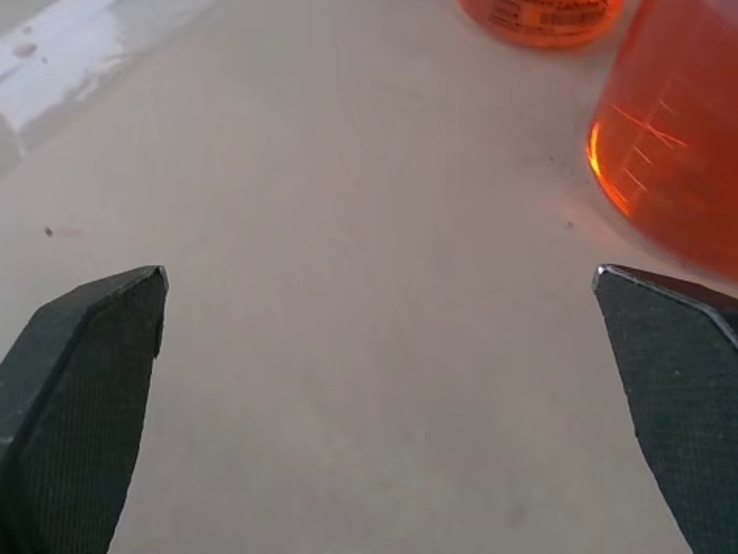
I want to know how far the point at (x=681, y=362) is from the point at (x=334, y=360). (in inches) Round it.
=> My estimate is 4 inches.
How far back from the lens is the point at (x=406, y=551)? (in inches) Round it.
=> It's 6 inches away.
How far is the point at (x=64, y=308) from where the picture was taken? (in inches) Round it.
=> Roughly 3 inches.
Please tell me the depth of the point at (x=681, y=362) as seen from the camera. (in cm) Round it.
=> It's about 8 centimetres away.
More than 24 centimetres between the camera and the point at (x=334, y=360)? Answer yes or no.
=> No
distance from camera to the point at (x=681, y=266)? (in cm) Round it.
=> The depth is 19 centimetres.
